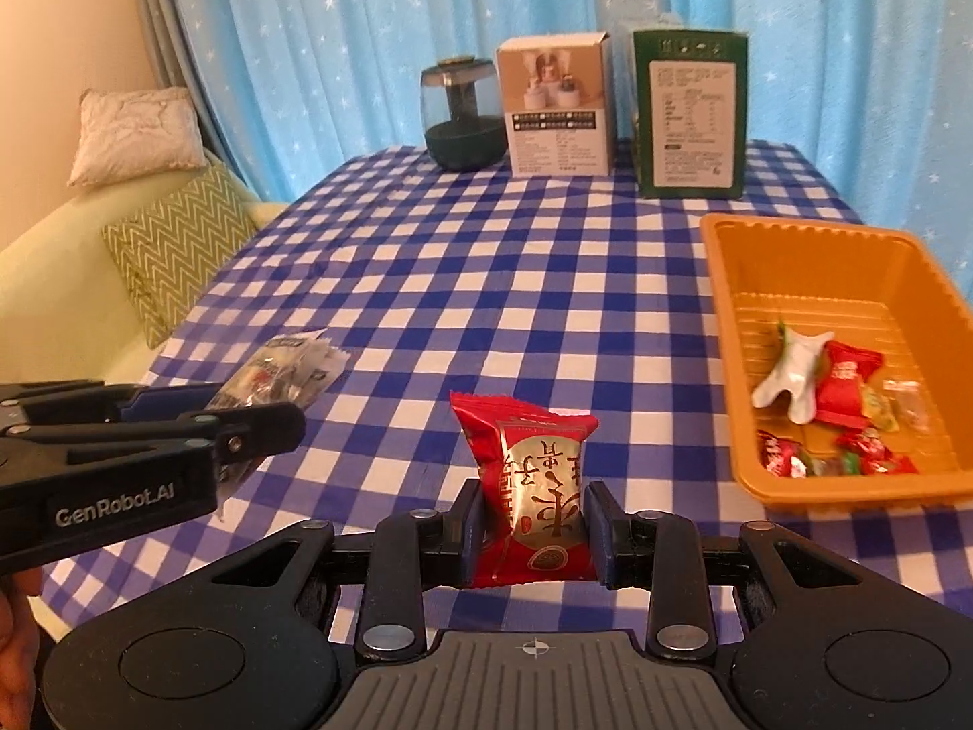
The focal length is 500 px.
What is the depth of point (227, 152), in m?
1.261
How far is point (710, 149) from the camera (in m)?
0.501
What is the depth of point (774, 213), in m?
0.507
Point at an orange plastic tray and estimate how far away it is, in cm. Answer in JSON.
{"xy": [872, 285], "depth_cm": 37.2}
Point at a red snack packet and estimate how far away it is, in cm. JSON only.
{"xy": [527, 448], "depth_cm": 12.9}
